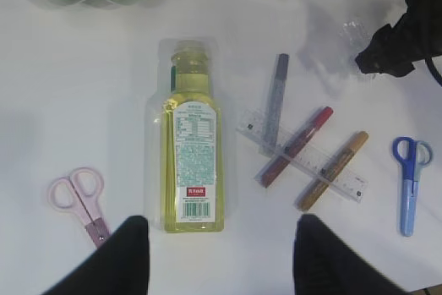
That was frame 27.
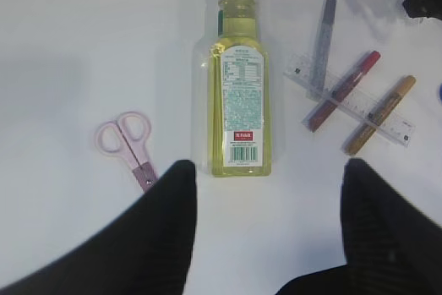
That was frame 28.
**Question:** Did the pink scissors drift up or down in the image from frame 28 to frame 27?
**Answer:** down

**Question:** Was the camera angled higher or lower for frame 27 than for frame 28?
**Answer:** higher

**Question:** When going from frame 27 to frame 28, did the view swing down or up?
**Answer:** down

